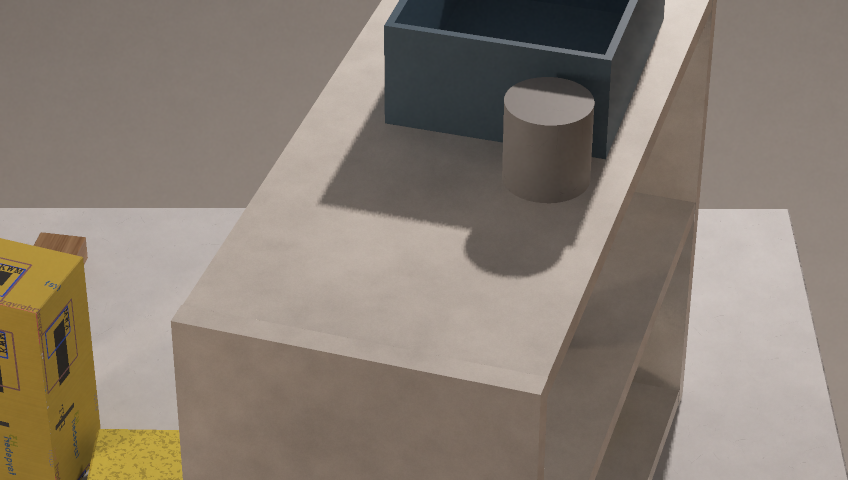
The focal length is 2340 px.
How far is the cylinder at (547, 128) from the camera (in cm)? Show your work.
True span ≈ 7.8 cm
Edges: (546, 202), (549, 77)
Apparent span = sqrt((549 - 546)^2 + (202 - 77)^2) = 125 px
Distance from the camera = focal length * true span / apparent span = 2340 * 7.8 / 125 = 146.0 cm
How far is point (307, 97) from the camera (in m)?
3.706
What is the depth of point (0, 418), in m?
1.761
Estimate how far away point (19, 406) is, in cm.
174.6
